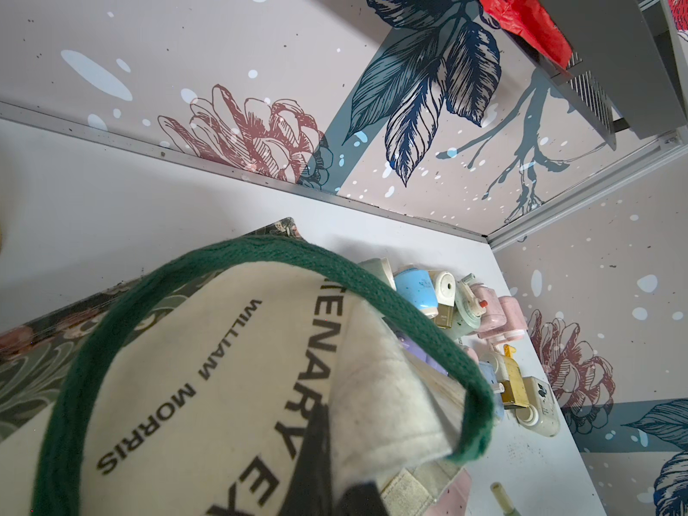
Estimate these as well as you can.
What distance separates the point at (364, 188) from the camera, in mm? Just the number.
574
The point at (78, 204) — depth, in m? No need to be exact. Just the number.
0.28
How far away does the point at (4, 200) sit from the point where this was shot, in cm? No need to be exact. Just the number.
25
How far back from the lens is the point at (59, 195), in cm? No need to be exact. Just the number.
28
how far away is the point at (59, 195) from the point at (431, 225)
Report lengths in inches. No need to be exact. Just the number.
26
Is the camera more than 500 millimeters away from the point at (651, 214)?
yes
